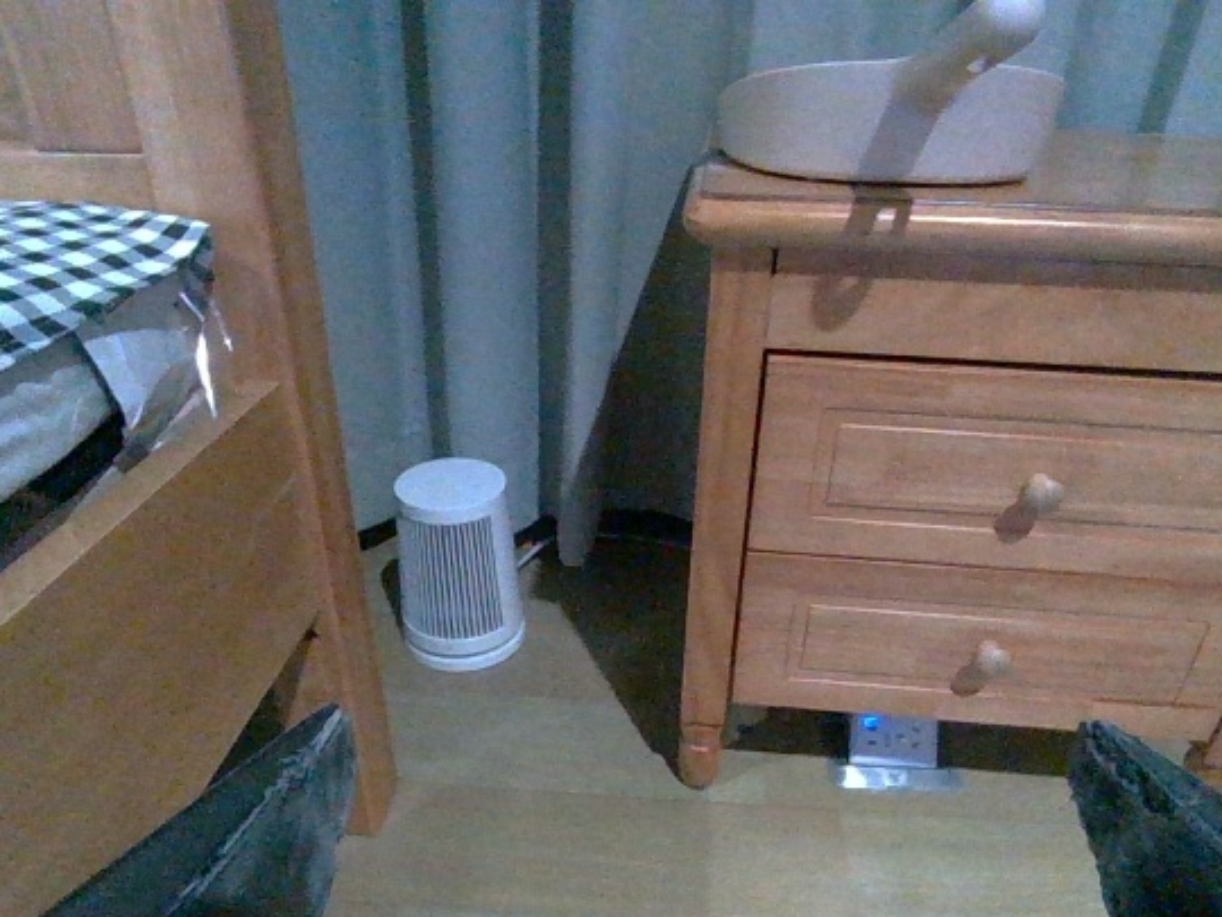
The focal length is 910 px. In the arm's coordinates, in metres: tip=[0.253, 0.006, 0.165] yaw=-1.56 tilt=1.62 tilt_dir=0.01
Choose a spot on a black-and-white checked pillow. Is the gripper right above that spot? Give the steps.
Black-and-white checked pillow: pixel (32, 252)
Going straight down, the gripper lands: below the picture
Error right in the picture ~ -0.271 m
Error up in the picture ~ 0.332 m
Picture right, in the arm's axes = (cos(yaw), sin(yaw)) = (cos(-1.56), sin(-1.56)) = (0.011, -1.000)
Picture up, in the arm's axes = (-sin(yaw), cos(yaw)) = (1.000, 0.011)
Move = error right * picture right + error up * picture up = -0.271 * (0.011, -1.000) + 0.332 * (1.000, 0.011) = (0.329, 0.275) m
Goal = tip + move = (0.253, 0.006) + (0.329, 0.275) = (0.582, 0.281) m
Distance to move = sqrt(0.329**2 + 0.275**2) = 0.429 m
Lined up (within 0.02 m)? 0.429 >= 0.02, so no
